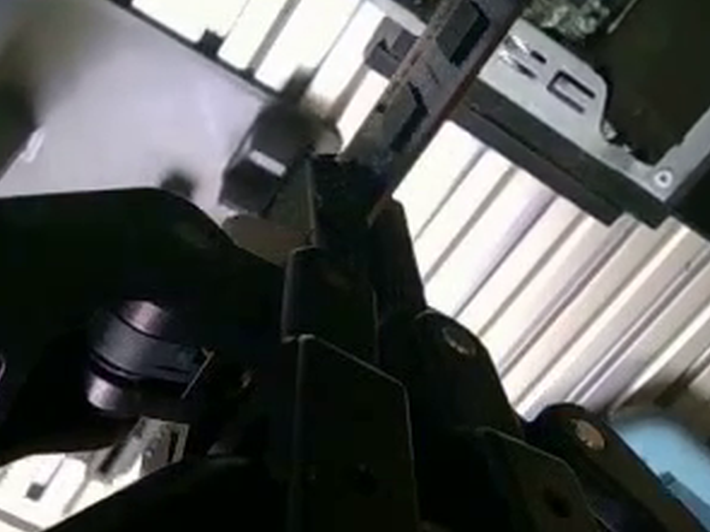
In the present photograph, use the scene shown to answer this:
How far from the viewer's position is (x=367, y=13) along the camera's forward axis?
382mm

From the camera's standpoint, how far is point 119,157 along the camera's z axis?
40.0 centimetres

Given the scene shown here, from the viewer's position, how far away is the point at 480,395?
0.381ft

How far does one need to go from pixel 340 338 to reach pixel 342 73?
0.299 meters

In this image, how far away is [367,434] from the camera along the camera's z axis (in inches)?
3.49

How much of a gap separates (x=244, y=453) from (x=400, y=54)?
17.5cm

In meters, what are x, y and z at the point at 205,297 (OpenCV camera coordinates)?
(-0.016, 0.003, 0.104)

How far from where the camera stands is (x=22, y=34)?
37.5 cm

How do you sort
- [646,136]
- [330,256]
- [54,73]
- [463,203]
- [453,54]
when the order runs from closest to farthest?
[330,256]
[453,54]
[646,136]
[54,73]
[463,203]

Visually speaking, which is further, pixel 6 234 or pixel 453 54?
pixel 453 54

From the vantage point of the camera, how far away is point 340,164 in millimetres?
157

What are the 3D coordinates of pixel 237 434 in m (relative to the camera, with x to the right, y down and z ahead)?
(-0.012, 0.017, 0.099)

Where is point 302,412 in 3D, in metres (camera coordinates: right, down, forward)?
(-0.005, 0.013, 0.087)

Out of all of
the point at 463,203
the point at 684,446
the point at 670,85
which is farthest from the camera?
the point at 684,446

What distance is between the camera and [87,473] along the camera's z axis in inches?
19.15

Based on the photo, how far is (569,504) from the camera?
0.304 ft

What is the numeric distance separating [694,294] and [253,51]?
23.1 cm

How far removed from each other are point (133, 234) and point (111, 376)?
0.052ft

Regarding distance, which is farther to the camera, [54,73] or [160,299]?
[54,73]

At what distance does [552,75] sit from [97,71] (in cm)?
22.4

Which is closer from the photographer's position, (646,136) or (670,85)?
(646,136)

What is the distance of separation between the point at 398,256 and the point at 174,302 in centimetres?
4.9

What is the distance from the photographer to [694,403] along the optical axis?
47.8 cm
